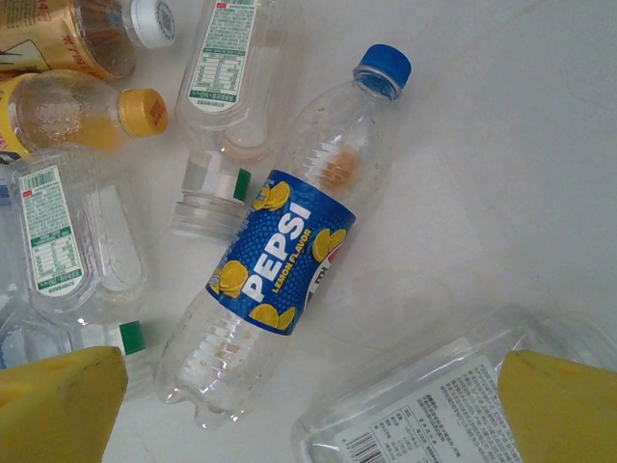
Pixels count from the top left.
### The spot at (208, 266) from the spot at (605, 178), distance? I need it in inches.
10.1

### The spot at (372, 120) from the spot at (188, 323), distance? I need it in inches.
5.8

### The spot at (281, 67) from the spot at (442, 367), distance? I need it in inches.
7.7

